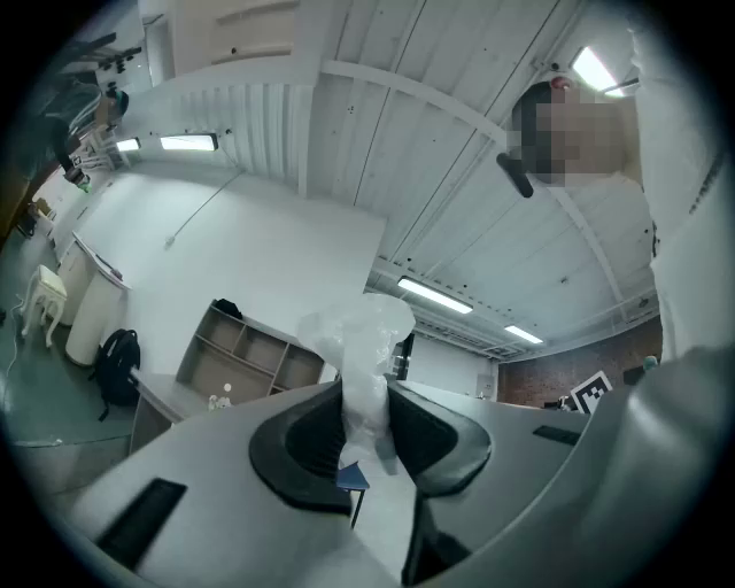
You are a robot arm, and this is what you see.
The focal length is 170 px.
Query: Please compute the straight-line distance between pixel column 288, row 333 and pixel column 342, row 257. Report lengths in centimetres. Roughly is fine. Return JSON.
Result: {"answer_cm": 81}
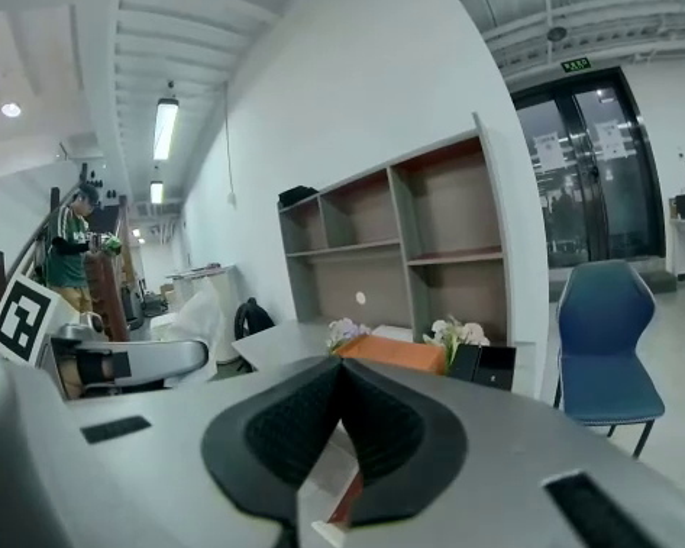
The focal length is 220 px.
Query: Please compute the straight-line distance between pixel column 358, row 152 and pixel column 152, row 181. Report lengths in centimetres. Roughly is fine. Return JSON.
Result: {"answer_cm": 404}
